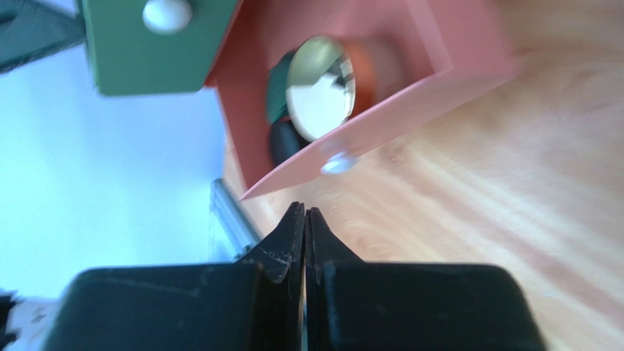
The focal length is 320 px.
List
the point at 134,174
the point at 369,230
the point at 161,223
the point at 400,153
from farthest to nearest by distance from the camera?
the point at 161,223, the point at 134,174, the point at 369,230, the point at 400,153

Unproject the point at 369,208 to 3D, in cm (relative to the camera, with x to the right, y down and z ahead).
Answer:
(6.3, 3.5, 32.0)

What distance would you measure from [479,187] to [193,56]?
21.9cm

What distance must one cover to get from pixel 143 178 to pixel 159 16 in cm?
56.6

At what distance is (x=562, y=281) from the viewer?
0.188 meters

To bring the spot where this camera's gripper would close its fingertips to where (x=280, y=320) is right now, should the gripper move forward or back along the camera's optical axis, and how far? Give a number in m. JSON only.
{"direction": "back", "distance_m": 0.095}

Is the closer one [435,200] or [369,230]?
[435,200]

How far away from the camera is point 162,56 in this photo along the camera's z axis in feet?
0.666

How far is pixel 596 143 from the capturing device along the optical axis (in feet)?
0.548

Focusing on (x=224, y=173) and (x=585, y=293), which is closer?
(x=585, y=293)

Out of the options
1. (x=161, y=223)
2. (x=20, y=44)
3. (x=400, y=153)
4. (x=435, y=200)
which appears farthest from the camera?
(x=161, y=223)

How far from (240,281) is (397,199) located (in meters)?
0.271

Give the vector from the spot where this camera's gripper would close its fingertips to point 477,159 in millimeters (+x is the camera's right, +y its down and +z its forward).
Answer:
(121, -28, 73)

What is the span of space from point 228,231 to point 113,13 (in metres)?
0.572

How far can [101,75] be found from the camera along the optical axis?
0.656ft

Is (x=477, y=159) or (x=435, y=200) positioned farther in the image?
(x=435, y=200)

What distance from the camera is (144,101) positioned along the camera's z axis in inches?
22.37

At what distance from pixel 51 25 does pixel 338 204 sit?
28.6 centimetres

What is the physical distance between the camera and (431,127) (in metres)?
0.249

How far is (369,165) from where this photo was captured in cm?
31.2

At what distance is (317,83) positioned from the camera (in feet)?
0.565

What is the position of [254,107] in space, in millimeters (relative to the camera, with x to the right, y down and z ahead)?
(-45, -57, 266)

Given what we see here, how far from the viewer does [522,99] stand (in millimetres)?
193

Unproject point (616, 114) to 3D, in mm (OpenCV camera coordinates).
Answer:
(158, -31, 160)

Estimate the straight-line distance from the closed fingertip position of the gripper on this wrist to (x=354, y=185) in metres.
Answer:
0.191

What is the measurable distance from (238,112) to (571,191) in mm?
232

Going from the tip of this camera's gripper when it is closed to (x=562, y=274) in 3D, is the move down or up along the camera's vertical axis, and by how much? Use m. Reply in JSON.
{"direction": "down", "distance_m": 0.043}
